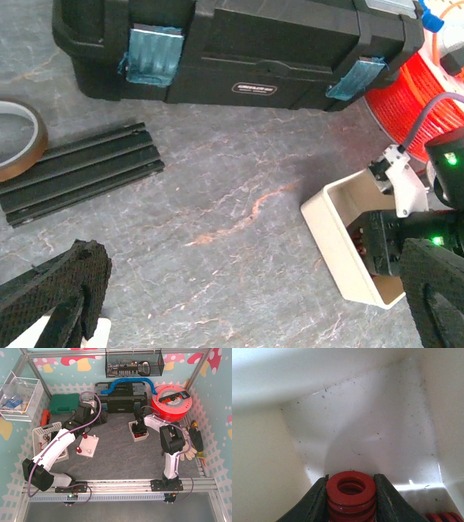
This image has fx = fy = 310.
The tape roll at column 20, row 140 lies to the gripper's left.
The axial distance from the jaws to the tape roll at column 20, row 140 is 22.2 centimeters.
